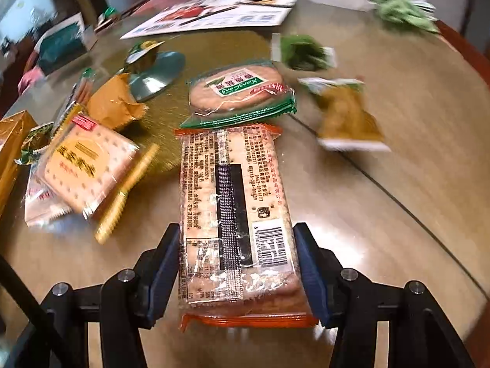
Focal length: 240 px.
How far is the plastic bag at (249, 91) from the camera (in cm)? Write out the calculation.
Real size ≈ 6.9 cm
Edges: (189, 104), (285, 84)
Size in the image = sqrt((285 - 189)^2 + (104 - 84)^2) = 98 px
Distance from the camera = focal length * real size / size in the image = 240 * 6.9 / 98 = 16.9 cm
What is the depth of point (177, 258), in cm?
10.0
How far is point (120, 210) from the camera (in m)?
0.15
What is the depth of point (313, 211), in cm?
15.8
